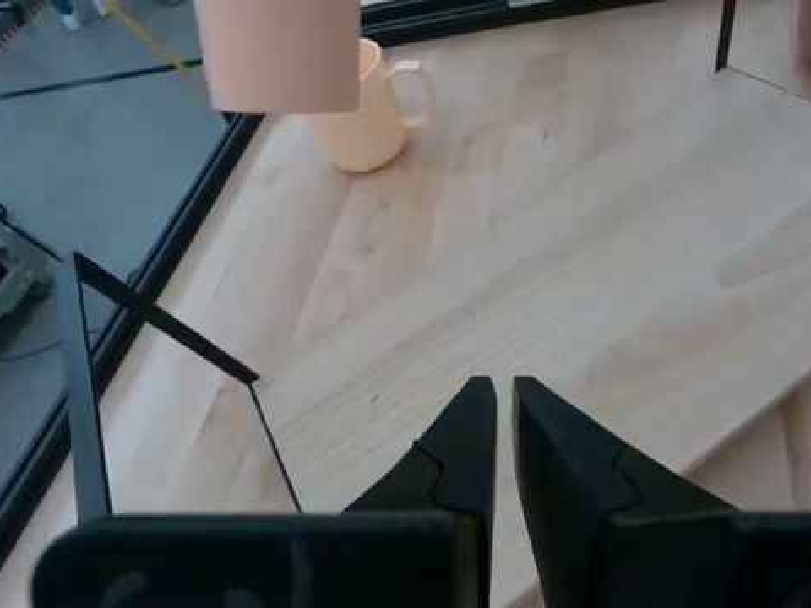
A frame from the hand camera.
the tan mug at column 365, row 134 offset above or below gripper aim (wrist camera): 0.04 meters up
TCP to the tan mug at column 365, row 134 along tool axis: 0.40 meters
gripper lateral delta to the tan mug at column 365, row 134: 0.09 meters left
